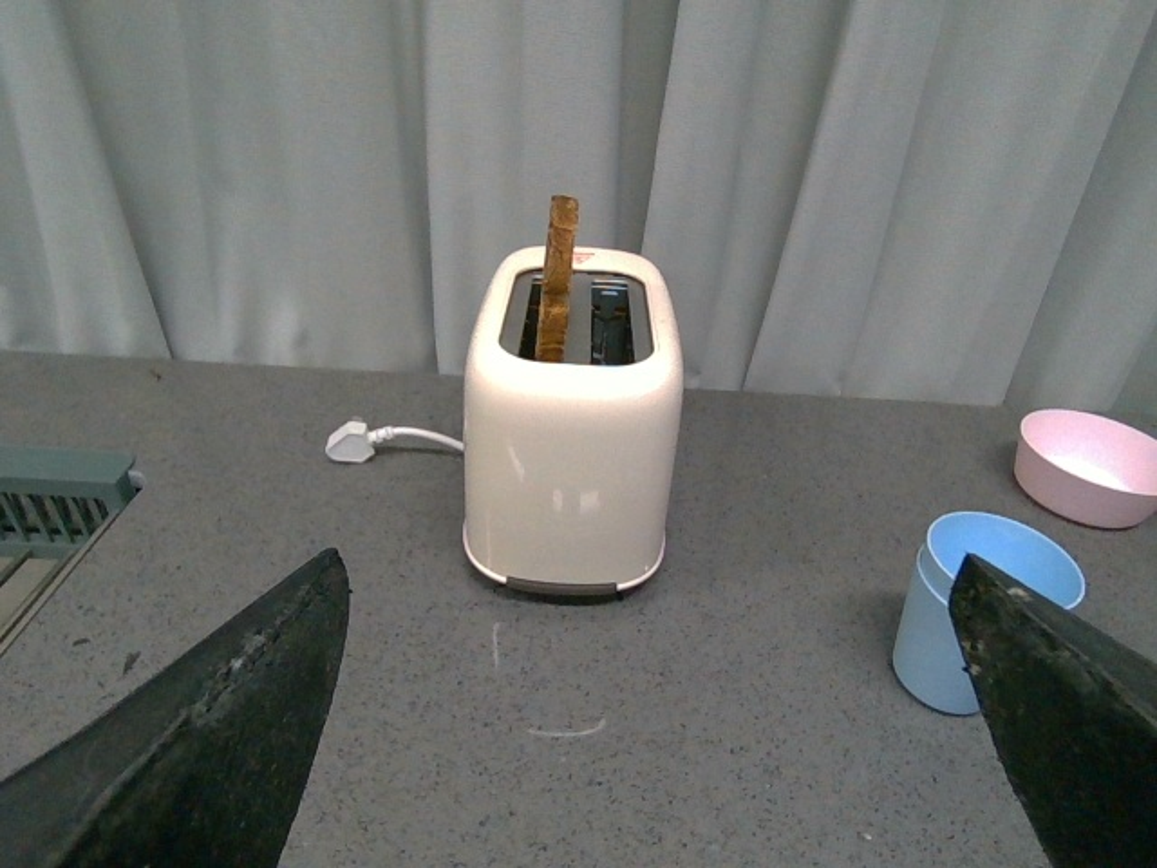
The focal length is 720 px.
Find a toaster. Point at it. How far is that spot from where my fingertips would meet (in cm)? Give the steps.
Where the fingertips would meet: pixel (651, 575), depth ≈ 10.2 cm
Toaster: pixel (573, 445), depth ≈ 40.0 cm
Forward = object depth − fingertip depth = 40.0 − 10.2 = 29.8 cm
Right of the fingertips ≈ -1.2 cm
Down from the fingertips ≈ -1.8 cm
Distance = √(forward² + right² + down²) = √(29.8² + (-1.2)² + (-1.8)²) = 29.9 cm
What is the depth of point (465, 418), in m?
0.422
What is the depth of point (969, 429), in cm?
69.6
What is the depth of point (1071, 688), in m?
0.078
